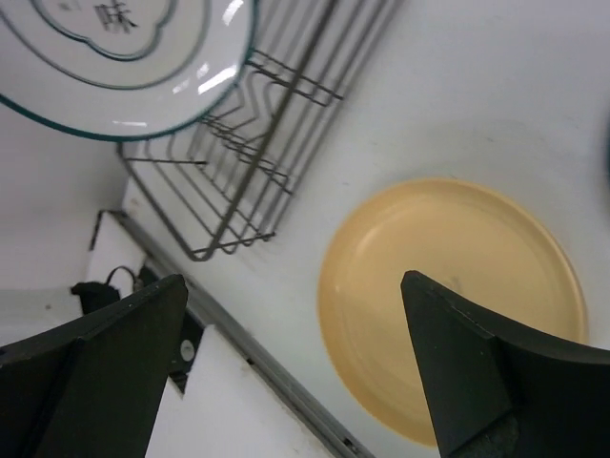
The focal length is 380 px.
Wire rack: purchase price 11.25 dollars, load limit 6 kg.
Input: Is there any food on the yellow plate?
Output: No
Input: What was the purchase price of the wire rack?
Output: 11.25 dollars
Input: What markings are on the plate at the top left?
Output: It has a teal rim, curved dark lines and a small dark design inside them.
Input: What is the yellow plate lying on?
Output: A white tabletop
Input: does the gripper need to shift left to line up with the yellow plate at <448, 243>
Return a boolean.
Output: false
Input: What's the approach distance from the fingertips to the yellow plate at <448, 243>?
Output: 10.7 cm
